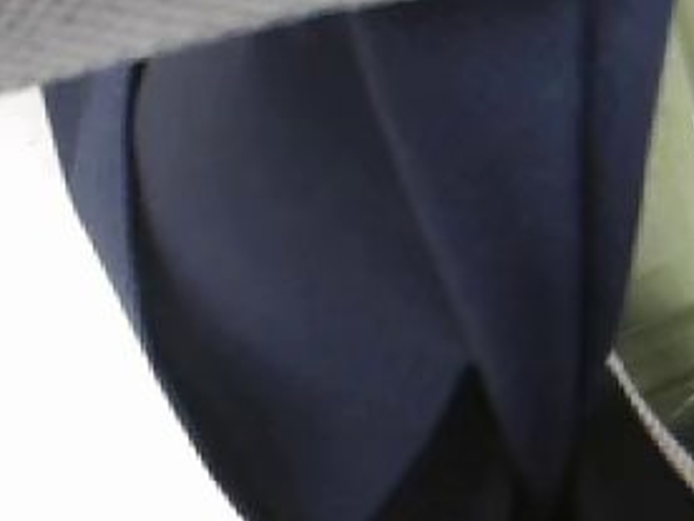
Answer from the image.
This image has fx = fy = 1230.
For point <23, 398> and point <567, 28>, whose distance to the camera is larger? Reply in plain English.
I think point <23, 398>.

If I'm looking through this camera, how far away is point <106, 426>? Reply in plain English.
Depth: 30.1 cm.

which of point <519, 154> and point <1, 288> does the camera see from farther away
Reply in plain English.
Point <1, 288> is farther.

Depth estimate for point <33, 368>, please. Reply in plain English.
The depth is 29.6 cm.

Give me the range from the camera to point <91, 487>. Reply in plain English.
Close to 30.3 cm.

